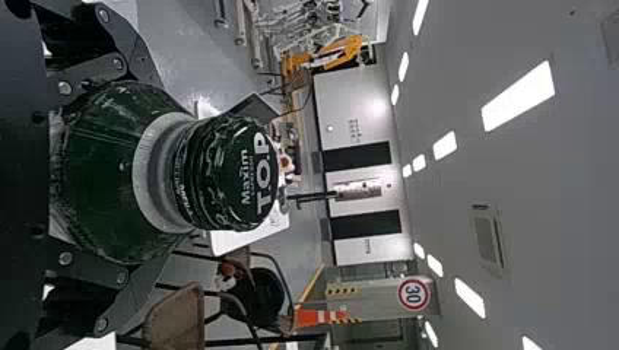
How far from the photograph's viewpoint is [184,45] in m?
2.635

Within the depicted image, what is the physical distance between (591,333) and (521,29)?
2.287 meters

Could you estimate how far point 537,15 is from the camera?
2.275 metres

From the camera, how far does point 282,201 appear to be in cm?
205.2

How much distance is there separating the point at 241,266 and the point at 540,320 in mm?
2790

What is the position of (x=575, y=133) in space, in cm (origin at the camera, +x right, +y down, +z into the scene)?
(171.3, -26.4, 205.2)

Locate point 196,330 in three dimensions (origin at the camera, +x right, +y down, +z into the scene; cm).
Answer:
(-53.8, 71.9, 144.2)

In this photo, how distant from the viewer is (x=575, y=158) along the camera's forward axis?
6.838 ft

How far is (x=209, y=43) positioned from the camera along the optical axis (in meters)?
3.080

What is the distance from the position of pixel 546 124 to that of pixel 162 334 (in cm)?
277.7

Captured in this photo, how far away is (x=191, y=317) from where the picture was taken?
141.2 cm

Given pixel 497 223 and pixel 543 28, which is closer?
pixel 543 28

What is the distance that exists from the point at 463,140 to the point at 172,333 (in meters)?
3.898

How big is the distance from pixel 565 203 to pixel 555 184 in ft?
0.536

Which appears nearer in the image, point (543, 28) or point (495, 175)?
point (543, 28)

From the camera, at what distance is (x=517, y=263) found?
10.152ft

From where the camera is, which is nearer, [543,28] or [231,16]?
[543,28]

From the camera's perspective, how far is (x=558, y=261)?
95.77 inches

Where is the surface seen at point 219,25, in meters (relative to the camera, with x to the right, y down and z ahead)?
(-0.972, -1.534, 3.255)

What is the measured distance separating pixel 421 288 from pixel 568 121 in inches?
117.88

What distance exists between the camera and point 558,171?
228.2 cm
